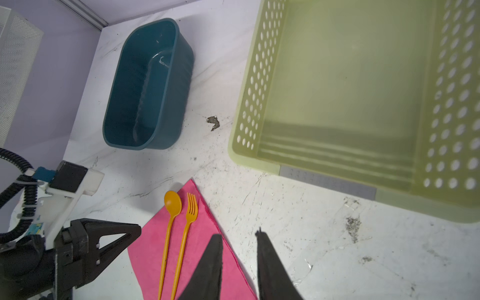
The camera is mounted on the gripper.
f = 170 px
> How far left or right of the fingertips is the spoon?
0.113 meters to the left
> how to center the jaws on the green perforated basket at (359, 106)? left or right, up or down, how much
0.165 meters to the right / 0.029 meters up
> How far apart sideways are the gripper tips and the fork, and in what direction?
0.075 meters to the left
> The fork: still ahead of the fingertips after they advance 0.11 meters in the direction they face?
Yes
> Does the pink paper napkin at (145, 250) sit on the left-hand side of the gripper in this picture?
Yes
> After a 0.08 meters push forward along its pointing axis, is the end effector still shy of the pink paper napkin?
Yes
